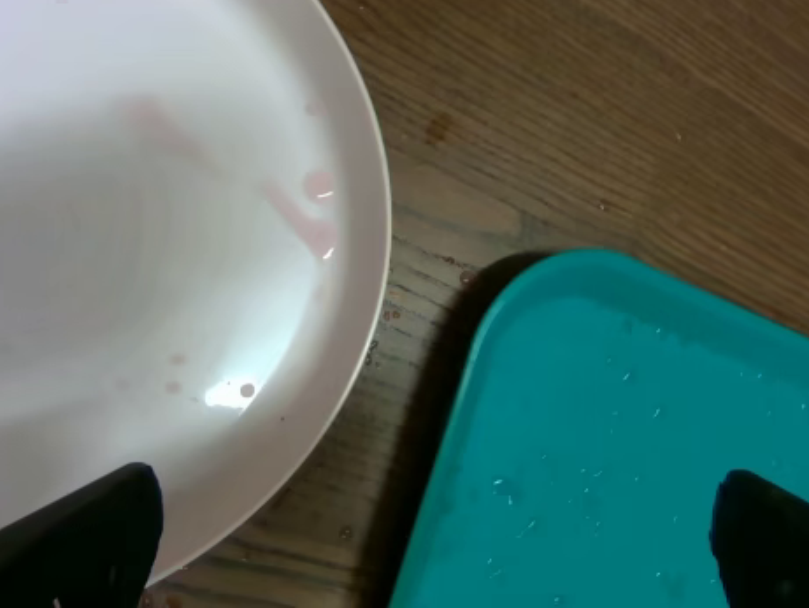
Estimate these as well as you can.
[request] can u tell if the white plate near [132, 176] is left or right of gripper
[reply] left
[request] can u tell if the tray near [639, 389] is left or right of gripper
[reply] right
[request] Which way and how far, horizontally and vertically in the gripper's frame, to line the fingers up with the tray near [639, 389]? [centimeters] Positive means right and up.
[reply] [7.8, -5.7]
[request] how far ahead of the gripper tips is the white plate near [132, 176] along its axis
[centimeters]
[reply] 8.5
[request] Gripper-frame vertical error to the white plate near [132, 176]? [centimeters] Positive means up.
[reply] 3.2
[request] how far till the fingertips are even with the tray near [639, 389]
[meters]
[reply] 0.110
